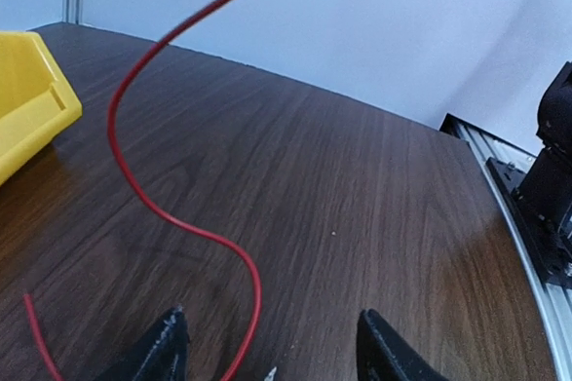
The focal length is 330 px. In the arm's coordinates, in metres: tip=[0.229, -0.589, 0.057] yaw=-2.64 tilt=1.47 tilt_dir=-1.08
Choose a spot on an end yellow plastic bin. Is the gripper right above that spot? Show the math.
End yellow plastic bin: pixel (12, 100)
Going straight down, the gripper lands at: (250, 374)
Gap right in the picture ≈ -0.196 m
Gap up in the picture ≈ 0.131 m
Picture right, in the arm's axes = (cos(yaw), sin(yaw)) = (cos(-2.64), sin(-2.64)) = (-0.877, -0.481)
Picture up, in the arm's axes = (-sin(yaw), cos(yaw)) = (0.481, -0.877)
Move = gap right × picture right + gap up × picture up = -0.196 × (-0.877, -0.481) + 0.131 × (0.481, -0.877) = (0.235, -0.021) m
Goal = tip + move = (0.229, -0.589) + (0.235, -0.021) = (0.464, -0.610) m
Length of the move = √(0.235² + (-0.021)²) = 0.236 m
Lined up (within 0.02 m)? 0.236 ≥ 0.02, so no
